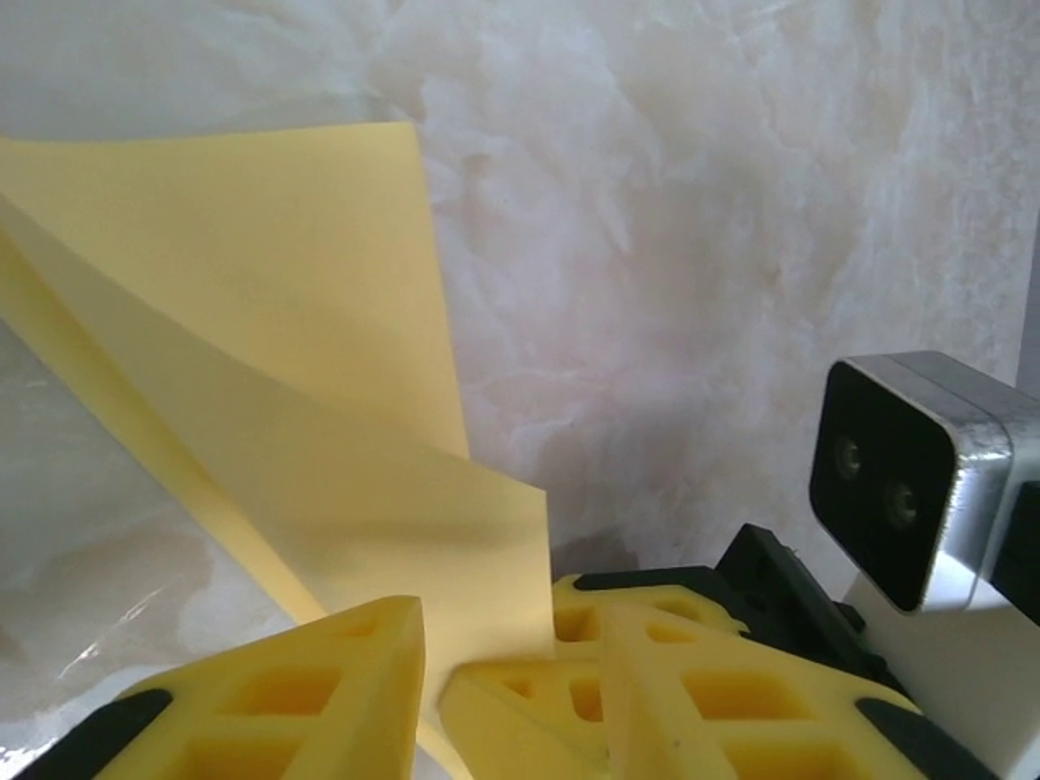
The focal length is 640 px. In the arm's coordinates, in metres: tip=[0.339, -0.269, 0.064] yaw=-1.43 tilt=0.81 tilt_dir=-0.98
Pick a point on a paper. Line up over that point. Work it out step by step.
Paper: at (294, 359)
Spot straight below the gripper: (372, 554)
Gap right in the image ≈ -0.010 m
Gap up in the image ≈ 0.037 m
Image right, in the arm's axes = (cos(yaw), sin(yaw)) = (cos(-1.43), sin(-1.43)) = (0.140, -0.990)
Image up, in the arm's axes = (-sin(yaw), cos(yaw)) = (0.990, 0.140)
Move = gap right × image right + gap up × image up = -0.010 × (0.140, -0.990) + 0.037 × (0.990, 0.140) = (0.035, 0.015) m
Goal = tip + move = (0.339, -0.269) + (0.035, 0.015) = (0.374, -0.254) m
Length of the move = √(0.035² + 0.015²) = 0.038 m
Lined up before moving (within 0.02 m)? 0.038 ≥ 0.02, so no
